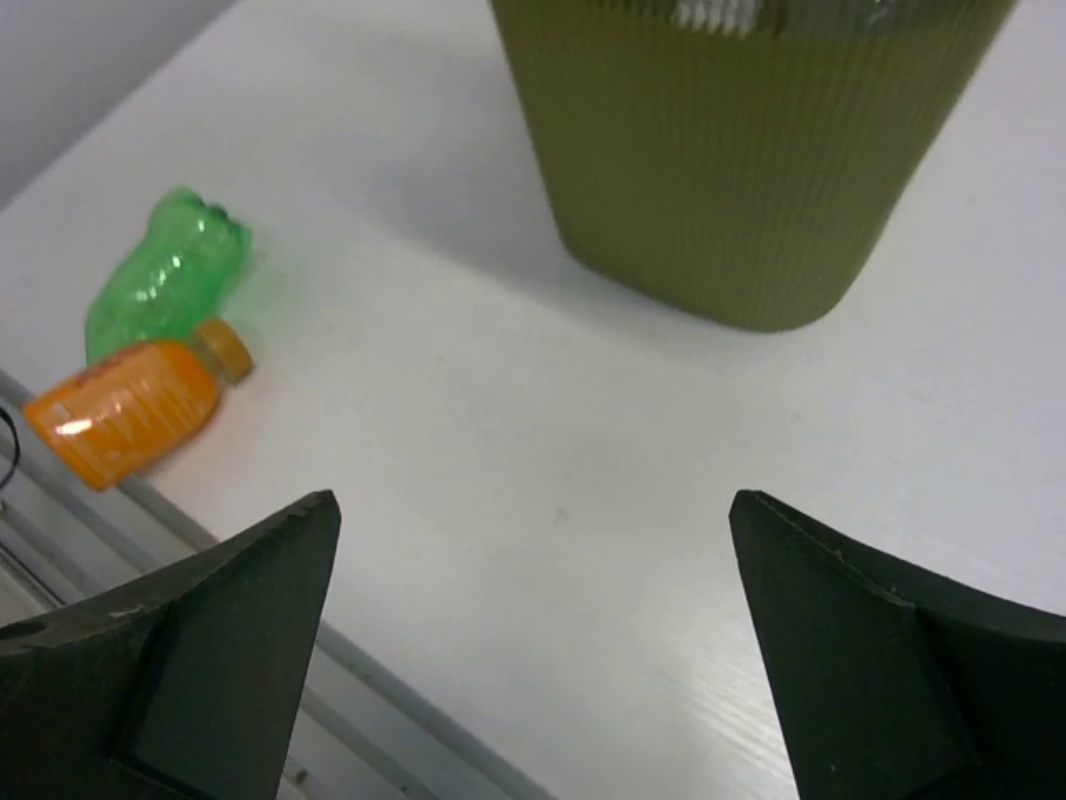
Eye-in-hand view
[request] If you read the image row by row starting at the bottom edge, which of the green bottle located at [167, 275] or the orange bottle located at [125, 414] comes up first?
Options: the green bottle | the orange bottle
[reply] the orange bottle
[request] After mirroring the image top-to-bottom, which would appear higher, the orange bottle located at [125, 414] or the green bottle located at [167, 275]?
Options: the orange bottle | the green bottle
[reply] the orange bottle
